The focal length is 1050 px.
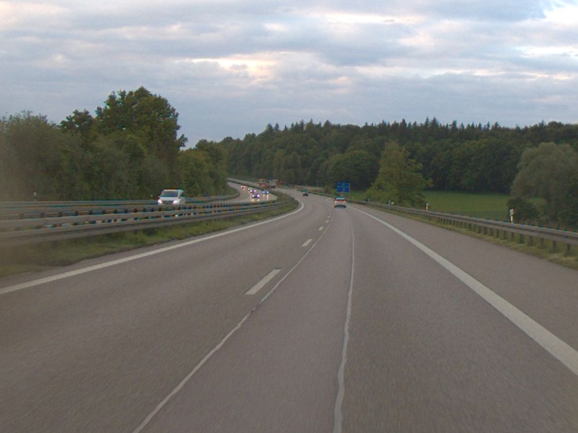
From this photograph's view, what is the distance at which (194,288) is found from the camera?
17500mm

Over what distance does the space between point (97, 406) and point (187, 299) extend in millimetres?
8028

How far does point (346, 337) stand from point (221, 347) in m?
1.54

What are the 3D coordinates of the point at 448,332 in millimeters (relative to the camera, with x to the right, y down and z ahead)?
(1836, 1271, 12045)

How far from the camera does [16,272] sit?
822 inches

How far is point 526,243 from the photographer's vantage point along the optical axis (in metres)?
33.1

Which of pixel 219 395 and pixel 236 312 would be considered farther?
pixel 236 312

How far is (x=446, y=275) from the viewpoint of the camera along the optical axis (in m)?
20.7

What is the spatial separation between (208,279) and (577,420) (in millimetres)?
12529

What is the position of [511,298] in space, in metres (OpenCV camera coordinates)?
(3.42, 1.21, 15.99)

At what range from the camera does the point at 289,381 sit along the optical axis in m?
8.81

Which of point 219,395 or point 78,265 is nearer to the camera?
point 219,395

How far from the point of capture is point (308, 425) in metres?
7.04

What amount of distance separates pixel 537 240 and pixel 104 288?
63.8 ft

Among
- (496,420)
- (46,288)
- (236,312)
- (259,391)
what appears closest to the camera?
(496,420)

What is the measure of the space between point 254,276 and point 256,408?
12.6 m

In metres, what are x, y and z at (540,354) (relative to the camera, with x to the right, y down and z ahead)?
(2.48, 1.30, 10.26)

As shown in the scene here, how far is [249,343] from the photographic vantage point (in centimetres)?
1101

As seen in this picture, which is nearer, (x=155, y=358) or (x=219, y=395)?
(x=219, y=395)

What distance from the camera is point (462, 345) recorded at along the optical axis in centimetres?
1093

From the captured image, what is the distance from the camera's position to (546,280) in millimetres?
19821

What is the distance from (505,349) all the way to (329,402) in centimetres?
326

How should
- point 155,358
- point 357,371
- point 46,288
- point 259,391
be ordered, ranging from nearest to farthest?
1. point 259,391
2. point 357,371
3. point 155,358
4. point 46,288
